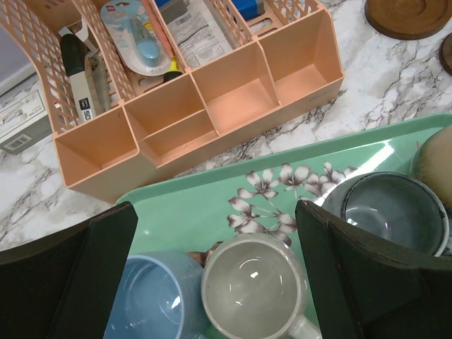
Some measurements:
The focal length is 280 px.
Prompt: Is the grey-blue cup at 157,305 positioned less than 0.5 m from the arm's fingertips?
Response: yep

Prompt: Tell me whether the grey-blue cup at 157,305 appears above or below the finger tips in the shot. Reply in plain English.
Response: In the shot, the grey-blue cup at 157,305 is below the finger tips.

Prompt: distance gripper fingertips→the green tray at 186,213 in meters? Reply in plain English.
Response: The fingertips are 0.191 m from the green tray.

